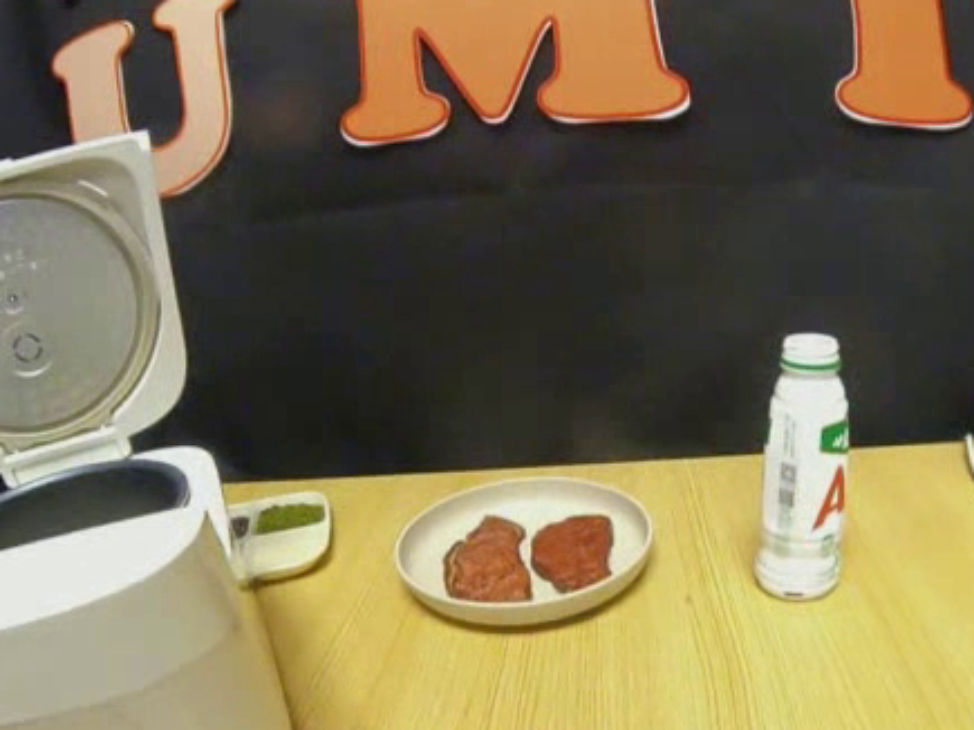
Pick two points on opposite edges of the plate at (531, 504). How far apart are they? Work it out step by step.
Physical span: about 19.4 cm
Edges: (395, 551), (648, 551)
Apparent span = 648 - 395 = 253 px
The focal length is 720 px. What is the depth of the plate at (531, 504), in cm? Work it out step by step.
Distance = focal length * physical span / apparent span = 720 * 19.4 / 253 = 55.2 cm
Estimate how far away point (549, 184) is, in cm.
64.1
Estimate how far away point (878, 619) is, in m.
0.40
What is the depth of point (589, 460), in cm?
77.0
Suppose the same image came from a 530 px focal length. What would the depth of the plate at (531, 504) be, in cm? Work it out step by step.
Distance = focal length * physical span / apparent span = 530 * 19.4 / 253 = 40.6 cm
